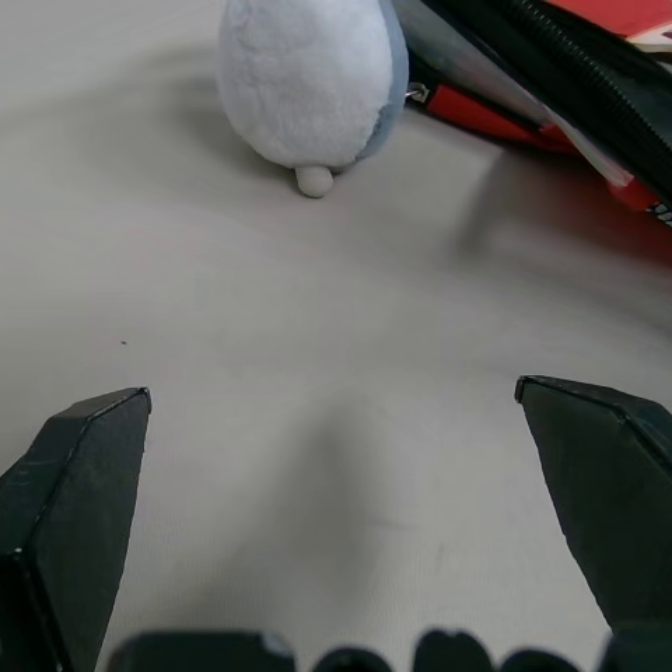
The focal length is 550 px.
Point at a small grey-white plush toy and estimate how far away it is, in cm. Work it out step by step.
Pixel: (311, 70)
Opposite edges: (221, 98), (403, 98)
Span in the image = 403 - 221 = 182 px
Real span ~ 6.6 cm
Distance from the camera = focal length * real span / span in the image = 550 * 6.6 / 182 = 19.9 cm
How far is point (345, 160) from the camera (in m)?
0.203
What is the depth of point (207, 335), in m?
0.162
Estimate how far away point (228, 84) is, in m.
0.198
